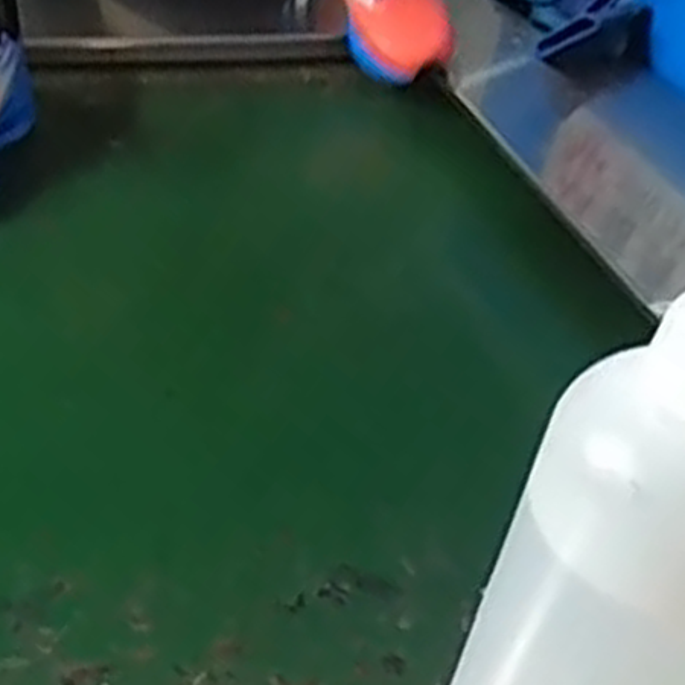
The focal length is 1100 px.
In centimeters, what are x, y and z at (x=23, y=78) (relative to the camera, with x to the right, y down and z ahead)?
(-29.4, -24.2, 101.4)

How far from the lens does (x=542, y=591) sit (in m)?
0.39

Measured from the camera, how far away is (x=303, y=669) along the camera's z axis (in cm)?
55.2

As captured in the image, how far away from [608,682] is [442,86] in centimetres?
81.6

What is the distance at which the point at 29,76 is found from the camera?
1027mm

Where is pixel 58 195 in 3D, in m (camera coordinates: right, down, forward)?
(-0.239, -0.123, 0.918)

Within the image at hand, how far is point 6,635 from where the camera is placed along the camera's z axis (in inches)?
21.09

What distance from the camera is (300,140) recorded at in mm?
1152

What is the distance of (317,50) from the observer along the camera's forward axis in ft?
3.79

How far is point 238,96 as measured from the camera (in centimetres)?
114.2

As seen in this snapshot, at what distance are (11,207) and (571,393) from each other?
651 millimetres

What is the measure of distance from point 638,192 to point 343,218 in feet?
1.03

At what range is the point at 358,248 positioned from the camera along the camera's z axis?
1.17 m

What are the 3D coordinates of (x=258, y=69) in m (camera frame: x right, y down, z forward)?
(-0.089, -0.274, 1.151)

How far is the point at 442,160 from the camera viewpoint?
3.726 feet
